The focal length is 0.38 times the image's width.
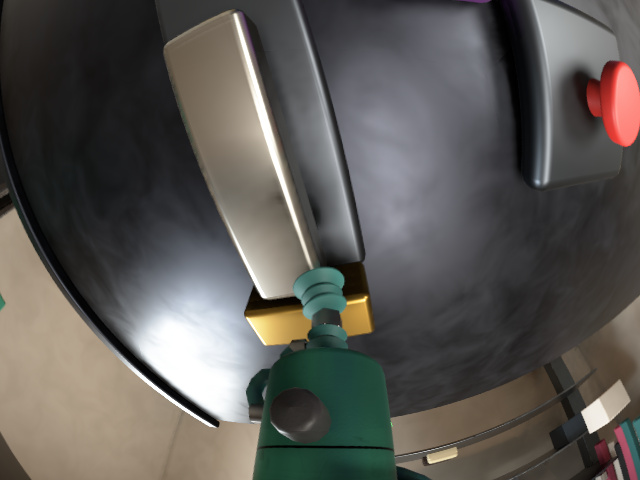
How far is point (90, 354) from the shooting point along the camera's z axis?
1.589 meters

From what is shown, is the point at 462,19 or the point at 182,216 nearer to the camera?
the point at 462,19

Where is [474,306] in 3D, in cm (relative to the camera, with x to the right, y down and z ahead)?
(14.9, 6.4, 19.6)

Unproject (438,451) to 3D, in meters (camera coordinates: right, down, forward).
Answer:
(0.951, 1.697, 1.265)

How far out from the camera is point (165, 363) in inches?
10.95

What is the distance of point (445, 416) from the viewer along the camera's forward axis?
1925 millimetres

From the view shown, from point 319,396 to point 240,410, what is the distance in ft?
1.405

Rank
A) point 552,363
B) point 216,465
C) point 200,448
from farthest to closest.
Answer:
1. point 200,448
2. point 216,465
3. point 552,363

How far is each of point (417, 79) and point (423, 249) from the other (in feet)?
0.372

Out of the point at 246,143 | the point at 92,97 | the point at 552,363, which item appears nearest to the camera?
the point at 246,143

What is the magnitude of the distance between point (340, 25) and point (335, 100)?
0.148 ft

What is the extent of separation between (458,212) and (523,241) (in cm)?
8.2

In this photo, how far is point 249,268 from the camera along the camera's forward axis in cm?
10.9

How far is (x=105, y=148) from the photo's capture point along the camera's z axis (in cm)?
12.5

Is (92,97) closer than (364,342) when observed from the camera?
Yes

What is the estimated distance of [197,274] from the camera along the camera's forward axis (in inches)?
7.18

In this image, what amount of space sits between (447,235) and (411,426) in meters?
2.858

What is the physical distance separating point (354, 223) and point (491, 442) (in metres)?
3.033

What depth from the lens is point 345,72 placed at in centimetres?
10.9

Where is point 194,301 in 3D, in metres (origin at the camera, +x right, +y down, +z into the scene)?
(-0.116, 0.057, 0.200)

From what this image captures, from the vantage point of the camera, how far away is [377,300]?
0.190m

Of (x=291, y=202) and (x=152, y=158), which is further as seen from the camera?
(x=152, y=158)

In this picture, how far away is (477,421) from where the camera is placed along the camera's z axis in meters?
1.716
